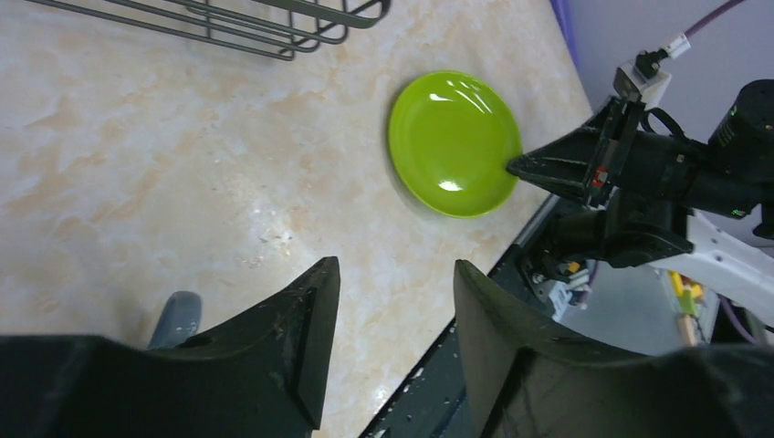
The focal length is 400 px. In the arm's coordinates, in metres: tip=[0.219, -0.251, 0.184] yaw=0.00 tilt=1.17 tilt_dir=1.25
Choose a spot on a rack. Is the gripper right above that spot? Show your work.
Rack: pixel (269, 27)
Spot straight below the gripper: (251, 282)
Error right in the image ≈ -0.005 m (measured in the arm's xy plane; from this camera angle, the point appears right of the landing spot)
Error up in the image ≈ 0.196 m
Image right, in the arm's axes = (cos(yaw), sin(yaw)) = (cos(0.00), sin(0.00)) = (1.000, 0.000)
Image up, in the arm's axes = (-sin(yaw), cos(yaw)) = (0.000, 1.000)
Move = error right × image right + error up × image up = -0.005 × (1.000, 0.000) + 0.196 × (0.000, 1.000) = (-0.005, 0.196) m
Target = tip + move = (0.219, -0.251) + (-0.005, 0.196) = (0.214, -0.055) m
Length of the move = √((-0.005)² + 0.196²) = 0.196 m
Lined up (within 0.02 m)? 0.196 ≥ 0.02, so no
